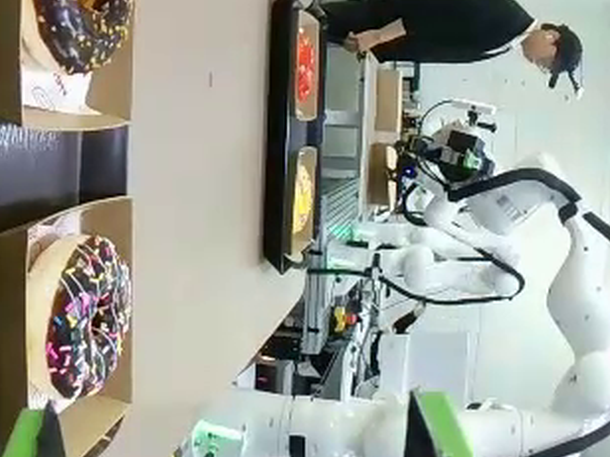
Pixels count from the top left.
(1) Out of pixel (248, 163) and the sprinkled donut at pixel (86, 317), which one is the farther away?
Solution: Pixel (248, 163) sits farther back.
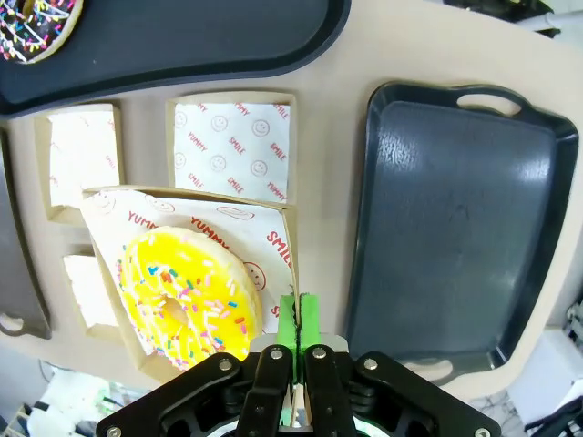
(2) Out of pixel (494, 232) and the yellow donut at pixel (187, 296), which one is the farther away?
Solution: Pixel (494, 232) sits farther back.
